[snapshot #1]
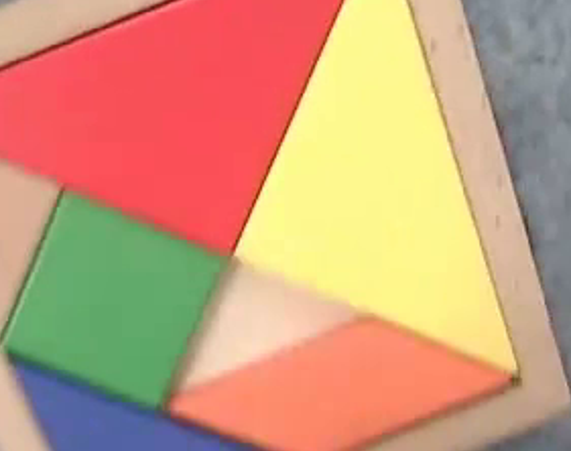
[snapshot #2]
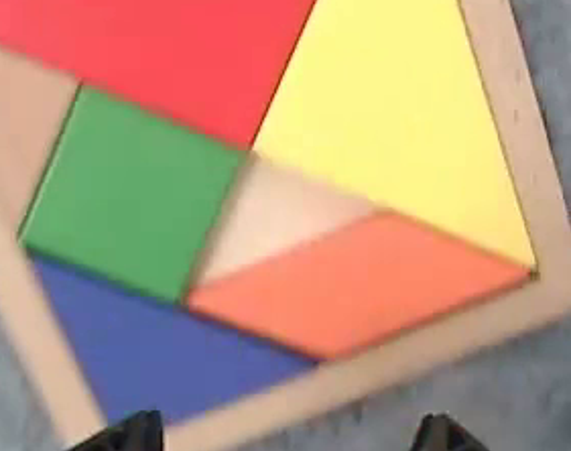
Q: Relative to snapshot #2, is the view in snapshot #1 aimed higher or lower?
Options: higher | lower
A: higher
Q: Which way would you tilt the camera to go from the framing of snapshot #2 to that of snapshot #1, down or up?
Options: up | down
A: up
